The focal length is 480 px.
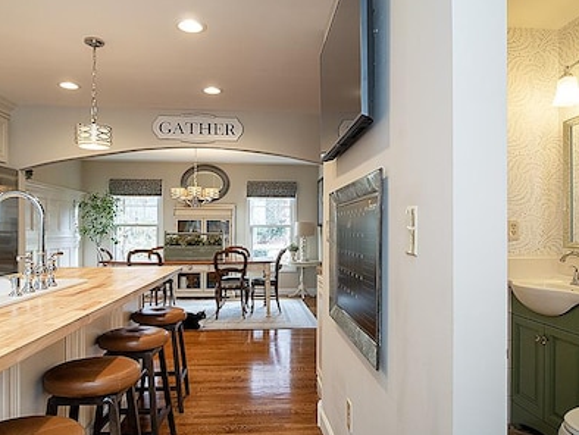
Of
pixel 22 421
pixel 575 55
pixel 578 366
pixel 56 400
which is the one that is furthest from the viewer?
pixel 575 55

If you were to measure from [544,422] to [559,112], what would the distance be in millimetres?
1754

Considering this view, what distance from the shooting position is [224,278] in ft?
22.6

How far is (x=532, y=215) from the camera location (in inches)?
114

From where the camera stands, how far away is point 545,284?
2613 millimetres

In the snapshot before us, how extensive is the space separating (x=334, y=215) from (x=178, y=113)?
320 cm

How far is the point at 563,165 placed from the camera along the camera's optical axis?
2.81 metres

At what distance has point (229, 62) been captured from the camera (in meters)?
3.62

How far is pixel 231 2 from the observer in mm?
2627

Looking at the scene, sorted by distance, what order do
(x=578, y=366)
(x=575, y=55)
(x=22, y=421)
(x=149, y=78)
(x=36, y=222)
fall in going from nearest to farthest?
1. (x=22, y=421)
2. (x=578, y=366)
3. (x=575, y=55)
4. (x=149, y=78)
5. (x=36, y=222)

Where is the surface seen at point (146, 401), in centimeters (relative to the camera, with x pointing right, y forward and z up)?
(-98, 336, -126)

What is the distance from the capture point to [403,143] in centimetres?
134

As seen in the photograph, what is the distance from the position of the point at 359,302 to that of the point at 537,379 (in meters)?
1.47

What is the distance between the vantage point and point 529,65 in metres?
2.87

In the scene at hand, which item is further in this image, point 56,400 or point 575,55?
point 575,55

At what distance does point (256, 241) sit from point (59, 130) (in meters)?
4.59

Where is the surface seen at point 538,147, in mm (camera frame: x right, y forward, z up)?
(1505, 2874, 426)

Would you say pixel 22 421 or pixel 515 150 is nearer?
pixel 22 421

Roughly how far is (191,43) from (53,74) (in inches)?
56.6

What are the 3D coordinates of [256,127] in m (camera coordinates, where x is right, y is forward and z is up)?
(-0.36, 5.14, 0.98)

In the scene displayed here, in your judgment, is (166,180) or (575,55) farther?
(166,180)

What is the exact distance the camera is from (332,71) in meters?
2.03

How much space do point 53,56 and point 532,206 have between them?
3.45 meters
